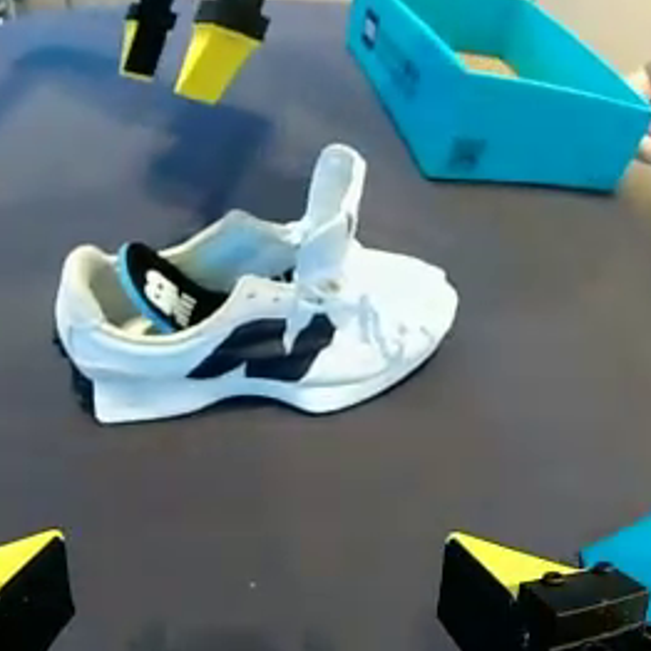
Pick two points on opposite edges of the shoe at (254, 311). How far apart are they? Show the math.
Actual span ~ 13.7 cm
Opposite edges: (218, 221), (292, 406)
Apparent span = sqrt((292 - 218)**2 + (406 - 221)**2) = 199 px
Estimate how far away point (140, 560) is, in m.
0.314
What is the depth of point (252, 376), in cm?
35.1
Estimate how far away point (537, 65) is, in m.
0.657
